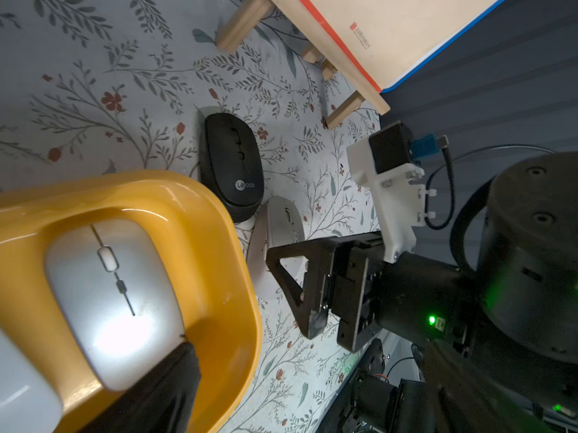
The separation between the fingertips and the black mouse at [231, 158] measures 7 in.
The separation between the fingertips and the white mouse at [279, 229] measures 6 in.
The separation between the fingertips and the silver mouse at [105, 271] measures 5 in.
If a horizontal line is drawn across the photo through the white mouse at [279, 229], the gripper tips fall below it.
